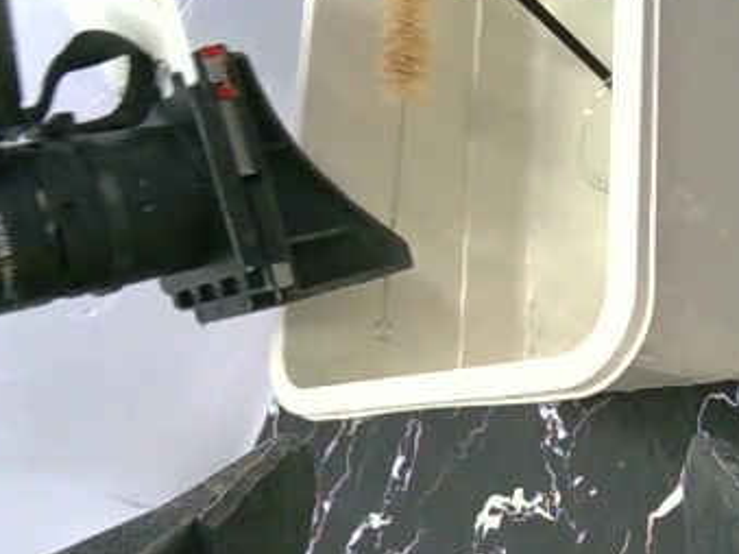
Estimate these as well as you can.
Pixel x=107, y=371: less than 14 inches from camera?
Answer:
no
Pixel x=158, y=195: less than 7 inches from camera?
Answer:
no
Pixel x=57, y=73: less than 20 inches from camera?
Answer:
yes
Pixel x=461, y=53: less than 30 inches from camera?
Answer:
yes
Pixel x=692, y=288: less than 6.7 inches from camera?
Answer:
no
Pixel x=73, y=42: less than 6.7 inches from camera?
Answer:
no
